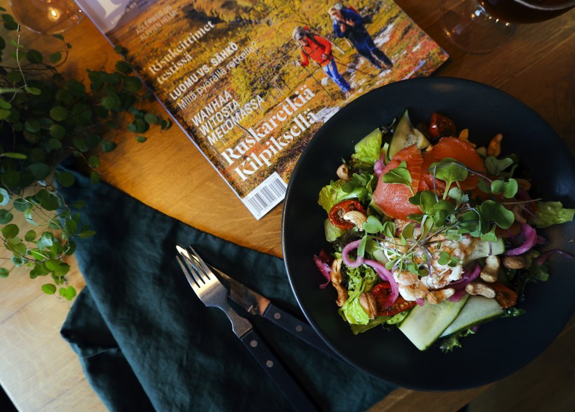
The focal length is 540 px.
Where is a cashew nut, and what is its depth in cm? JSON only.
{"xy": [338, 282], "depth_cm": 41.5}
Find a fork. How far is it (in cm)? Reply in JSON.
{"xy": [239, 325], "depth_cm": 45.8}
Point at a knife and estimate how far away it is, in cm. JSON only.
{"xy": [273, 313], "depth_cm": 45.5}
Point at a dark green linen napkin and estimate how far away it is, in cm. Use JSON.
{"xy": [177, 328], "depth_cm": 46.5}
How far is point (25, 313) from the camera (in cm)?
47.3
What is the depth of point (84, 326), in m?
0.472
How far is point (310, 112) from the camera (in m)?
0.465
